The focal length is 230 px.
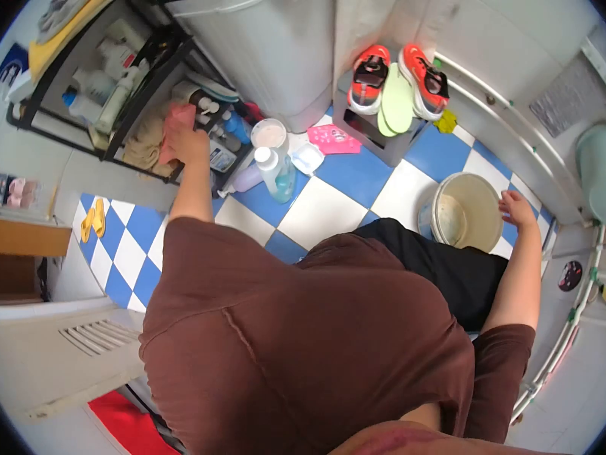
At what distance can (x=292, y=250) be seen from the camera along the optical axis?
2.674 feet

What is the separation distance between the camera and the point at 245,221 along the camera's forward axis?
86.1 centimetres

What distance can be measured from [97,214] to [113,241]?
0.244 meters

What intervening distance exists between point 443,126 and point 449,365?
2.986 ft

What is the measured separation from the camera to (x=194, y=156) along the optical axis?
45.6 cm

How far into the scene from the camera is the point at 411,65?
50.3cm

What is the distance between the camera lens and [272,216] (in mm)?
891

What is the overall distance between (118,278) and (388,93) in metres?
1.515

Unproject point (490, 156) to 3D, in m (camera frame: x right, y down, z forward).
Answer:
(0.828, -0.312, 0.749)

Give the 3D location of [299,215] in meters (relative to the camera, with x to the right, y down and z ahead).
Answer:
(-0.014, -0.045, 0.855)

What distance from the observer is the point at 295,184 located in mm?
853

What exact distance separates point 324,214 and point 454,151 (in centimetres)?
61.5

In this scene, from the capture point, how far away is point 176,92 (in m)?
0.549

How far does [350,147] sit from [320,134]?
0.127 metres

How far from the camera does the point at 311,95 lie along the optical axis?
0.678 metres

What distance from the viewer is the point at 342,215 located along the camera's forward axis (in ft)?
2.693

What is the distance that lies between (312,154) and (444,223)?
0.562 meters

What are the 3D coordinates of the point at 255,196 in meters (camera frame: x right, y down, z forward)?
(-0.186, -0.120, 0.892)
